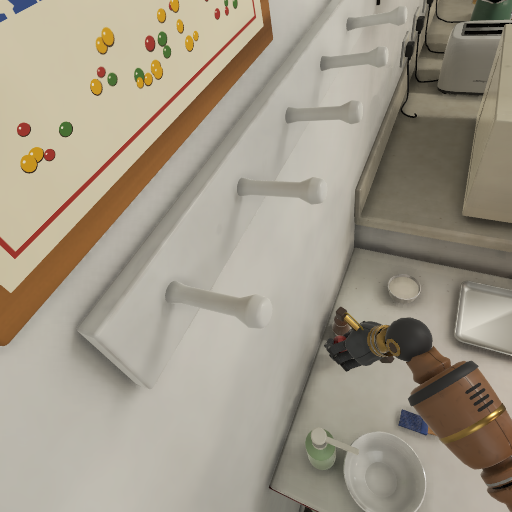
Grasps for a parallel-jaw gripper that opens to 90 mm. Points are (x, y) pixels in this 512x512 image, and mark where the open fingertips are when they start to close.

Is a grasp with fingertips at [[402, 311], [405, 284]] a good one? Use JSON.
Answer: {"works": false, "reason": "finger_hits_object"}

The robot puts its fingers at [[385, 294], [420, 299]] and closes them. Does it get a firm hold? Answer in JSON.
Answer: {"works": true}

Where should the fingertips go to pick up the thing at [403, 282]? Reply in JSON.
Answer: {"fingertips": [[386, 294], [421, 297]]}

